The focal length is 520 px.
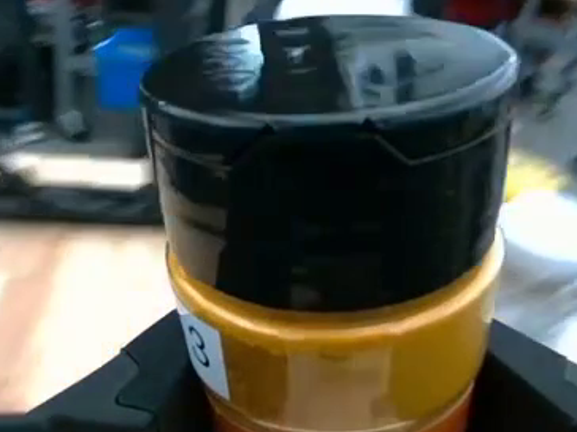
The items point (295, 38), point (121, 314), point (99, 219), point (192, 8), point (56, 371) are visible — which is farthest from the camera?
point (99, 219)

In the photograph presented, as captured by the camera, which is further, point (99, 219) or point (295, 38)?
point (99, 219)

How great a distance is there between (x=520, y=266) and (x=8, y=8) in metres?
2.532

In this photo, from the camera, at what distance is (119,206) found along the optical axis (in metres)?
0.632

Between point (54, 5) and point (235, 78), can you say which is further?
point (54, 5)

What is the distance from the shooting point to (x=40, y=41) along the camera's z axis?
7.786ft

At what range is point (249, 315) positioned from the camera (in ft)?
0.197

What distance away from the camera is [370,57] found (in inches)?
2.55

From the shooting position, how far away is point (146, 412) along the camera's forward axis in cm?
5.8

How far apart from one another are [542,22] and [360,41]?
446.2 cm

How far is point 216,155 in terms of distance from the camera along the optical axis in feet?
0.173

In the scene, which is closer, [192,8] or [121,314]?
[121,314]

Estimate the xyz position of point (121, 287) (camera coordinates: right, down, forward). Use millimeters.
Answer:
(-174, 74, 532)

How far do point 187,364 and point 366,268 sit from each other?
3.3 cm

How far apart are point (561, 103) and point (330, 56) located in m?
4.912

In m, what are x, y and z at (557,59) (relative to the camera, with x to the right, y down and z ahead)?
(2.047, -1.195, 3.949)

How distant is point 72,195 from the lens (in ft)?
2.057

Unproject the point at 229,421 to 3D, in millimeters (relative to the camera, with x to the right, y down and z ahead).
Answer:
(-8, 29, 72)

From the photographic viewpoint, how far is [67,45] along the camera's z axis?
2.402 m

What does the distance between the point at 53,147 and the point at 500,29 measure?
363.7 cm

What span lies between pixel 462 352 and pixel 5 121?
2774 millimetres

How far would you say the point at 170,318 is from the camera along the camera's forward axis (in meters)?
0.087

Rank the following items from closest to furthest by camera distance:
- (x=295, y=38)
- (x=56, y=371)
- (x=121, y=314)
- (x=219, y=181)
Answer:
1. (x=219, y=181)
2. (x=295, y=38)
3. (x=56, y=371)
4. (x=121, y=314)
